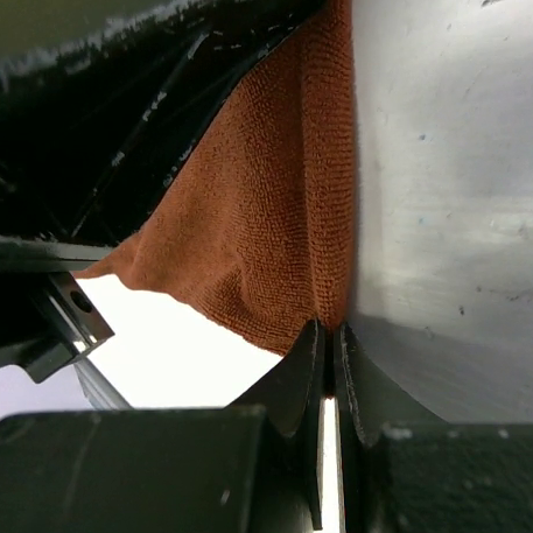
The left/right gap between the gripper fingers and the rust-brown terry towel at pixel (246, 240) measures 3 cm left.
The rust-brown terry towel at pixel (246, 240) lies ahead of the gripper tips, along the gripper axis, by 3 cm.
